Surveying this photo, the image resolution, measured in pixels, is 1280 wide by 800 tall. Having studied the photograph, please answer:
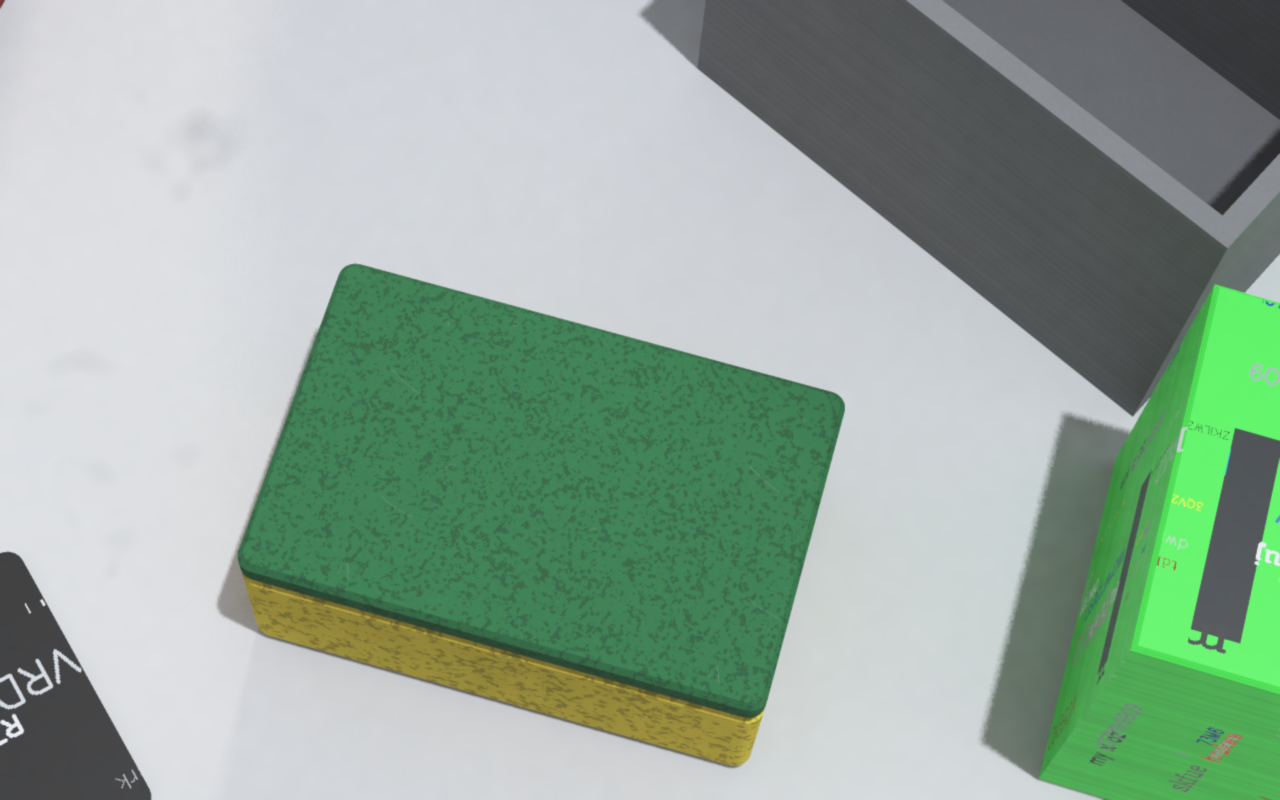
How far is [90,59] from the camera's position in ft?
1.61

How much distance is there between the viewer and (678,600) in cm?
41.3

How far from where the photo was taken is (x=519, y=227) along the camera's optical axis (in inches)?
18.87

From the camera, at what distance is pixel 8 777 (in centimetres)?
43.3

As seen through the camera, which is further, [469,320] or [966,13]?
[966,13]

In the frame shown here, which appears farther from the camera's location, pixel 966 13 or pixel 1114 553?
pixel 966 13

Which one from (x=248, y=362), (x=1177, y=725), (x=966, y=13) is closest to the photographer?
(x=1177, y=725)

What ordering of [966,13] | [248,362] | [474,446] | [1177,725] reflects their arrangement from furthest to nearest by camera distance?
[966,13] → [248,362] → [474,446] → [1177,725]

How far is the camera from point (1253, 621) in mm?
376

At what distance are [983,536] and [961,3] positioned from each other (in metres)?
0.11

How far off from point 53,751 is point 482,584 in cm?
8.3

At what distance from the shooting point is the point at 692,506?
1.378 feet

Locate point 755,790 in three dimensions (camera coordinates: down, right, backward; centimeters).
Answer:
(6.7, 2.0, -43.9)

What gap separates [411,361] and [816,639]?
0.09 metres

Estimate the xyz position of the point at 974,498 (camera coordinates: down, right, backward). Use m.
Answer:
(0.018, 0.060, -0.462)

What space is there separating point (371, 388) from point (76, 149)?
0.310 feet

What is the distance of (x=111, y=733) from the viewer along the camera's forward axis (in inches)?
17.20

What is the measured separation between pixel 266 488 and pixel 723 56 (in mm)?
128

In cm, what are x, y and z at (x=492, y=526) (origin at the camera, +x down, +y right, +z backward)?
(2.1, -2.4, -41.7)

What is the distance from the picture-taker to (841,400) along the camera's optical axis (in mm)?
429

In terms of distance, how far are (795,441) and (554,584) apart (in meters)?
0.05

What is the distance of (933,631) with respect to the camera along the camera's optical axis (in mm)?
451
